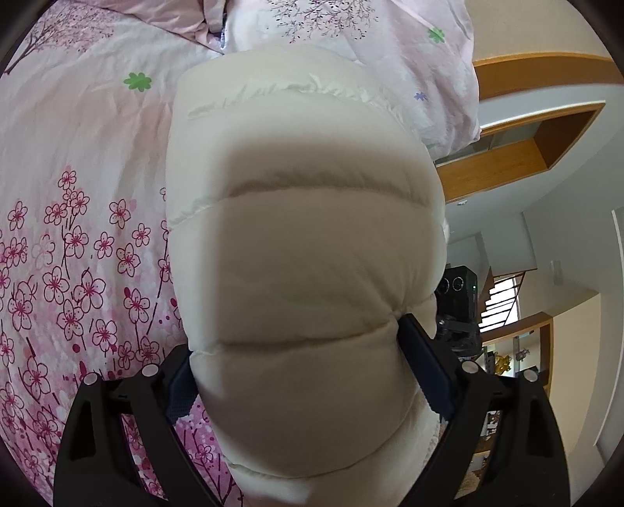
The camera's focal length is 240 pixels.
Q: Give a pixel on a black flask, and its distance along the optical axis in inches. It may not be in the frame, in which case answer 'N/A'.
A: N/A
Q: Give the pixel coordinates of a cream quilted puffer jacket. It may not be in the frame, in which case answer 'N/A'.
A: (x=300, y=250)
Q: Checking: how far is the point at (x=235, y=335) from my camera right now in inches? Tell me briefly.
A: The point at (x=235, y=335) has a depth from the camera of 3.0 inches.
